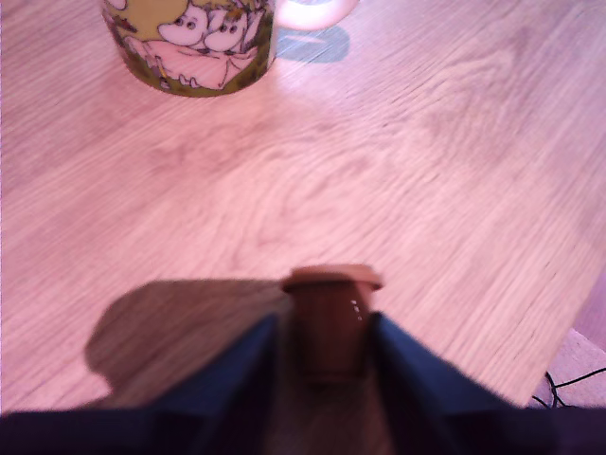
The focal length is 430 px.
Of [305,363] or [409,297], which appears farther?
[409,297]

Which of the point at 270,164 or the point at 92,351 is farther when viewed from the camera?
the point at 270,164

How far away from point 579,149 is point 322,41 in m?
0.128

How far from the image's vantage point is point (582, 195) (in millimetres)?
179

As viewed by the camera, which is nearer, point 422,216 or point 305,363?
point 305,363

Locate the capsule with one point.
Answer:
(332,318)

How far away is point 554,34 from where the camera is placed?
0.768 feet

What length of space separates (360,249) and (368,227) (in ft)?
0.034

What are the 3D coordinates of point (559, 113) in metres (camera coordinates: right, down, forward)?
(0.120, -0.054, 0.202)

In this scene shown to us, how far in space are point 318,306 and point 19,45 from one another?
17.5cm

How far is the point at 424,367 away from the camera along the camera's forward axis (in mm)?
94

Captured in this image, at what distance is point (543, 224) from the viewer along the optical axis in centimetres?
16.9

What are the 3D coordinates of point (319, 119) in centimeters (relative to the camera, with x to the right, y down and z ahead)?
(0.8, -4.7, 18.5)

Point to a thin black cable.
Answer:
(573, 381)

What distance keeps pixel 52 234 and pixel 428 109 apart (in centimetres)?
15.9

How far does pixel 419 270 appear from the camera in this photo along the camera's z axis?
154 mm

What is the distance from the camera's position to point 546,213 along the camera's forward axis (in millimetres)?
172

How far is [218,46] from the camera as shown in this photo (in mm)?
163

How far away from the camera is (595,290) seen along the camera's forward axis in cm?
15.7
